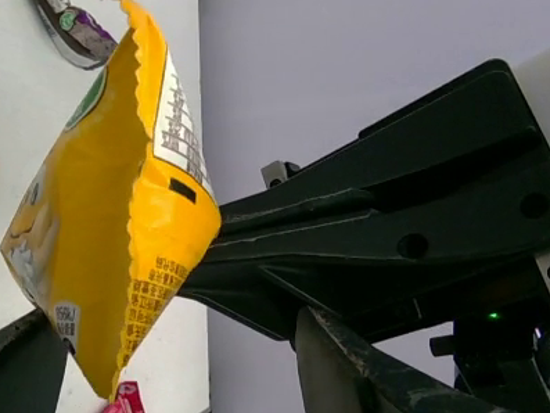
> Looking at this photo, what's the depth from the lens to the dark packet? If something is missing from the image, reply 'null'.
approximately 50.3 centimetres
